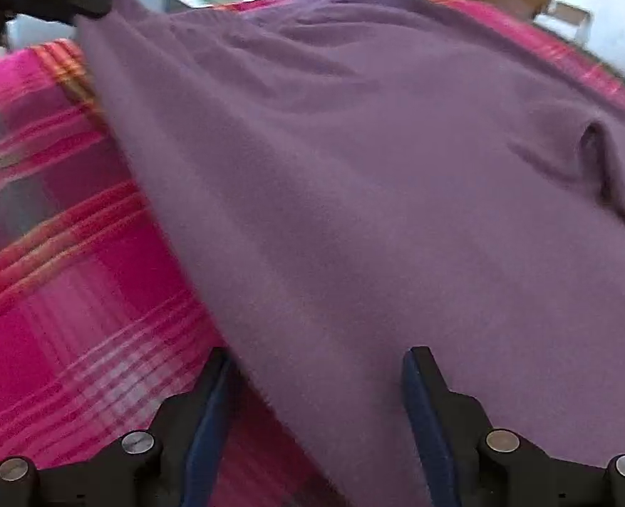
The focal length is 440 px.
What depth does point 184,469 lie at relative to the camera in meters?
0.072

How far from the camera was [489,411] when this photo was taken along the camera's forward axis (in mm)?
124

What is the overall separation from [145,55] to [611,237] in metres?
0.252

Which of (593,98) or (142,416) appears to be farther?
(593,98)

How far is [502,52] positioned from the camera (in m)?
0.339

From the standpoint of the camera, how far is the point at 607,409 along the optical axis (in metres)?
0.130

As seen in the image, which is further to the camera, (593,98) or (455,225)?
(593,98)

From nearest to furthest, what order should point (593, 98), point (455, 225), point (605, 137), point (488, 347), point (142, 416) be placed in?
point (142, 416) < point (488, 347) < point (455, 225) < point (605, 137) < point (593, 98)

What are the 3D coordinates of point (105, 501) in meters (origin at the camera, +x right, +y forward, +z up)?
(-0.035, 0.060, -0.042)

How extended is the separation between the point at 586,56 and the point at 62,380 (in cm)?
66.4

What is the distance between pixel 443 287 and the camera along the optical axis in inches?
5.91

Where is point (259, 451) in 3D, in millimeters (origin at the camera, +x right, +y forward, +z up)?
(-15, 113, -55)

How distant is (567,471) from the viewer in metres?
0.069

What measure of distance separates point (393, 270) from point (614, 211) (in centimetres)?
16.1

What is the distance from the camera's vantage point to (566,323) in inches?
5.98

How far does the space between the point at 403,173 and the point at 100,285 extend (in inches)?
5.19

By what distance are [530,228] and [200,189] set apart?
0.142 m

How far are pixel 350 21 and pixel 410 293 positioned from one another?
0.252m

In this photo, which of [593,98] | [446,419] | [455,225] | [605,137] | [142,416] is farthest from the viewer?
[593,98]

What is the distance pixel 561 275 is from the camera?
16.8 centimetres

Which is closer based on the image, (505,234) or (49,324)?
(49,324)

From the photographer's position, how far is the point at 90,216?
0.525 ft

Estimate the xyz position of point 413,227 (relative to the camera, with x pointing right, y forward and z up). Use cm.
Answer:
(3.9, 16.6, 1.0)
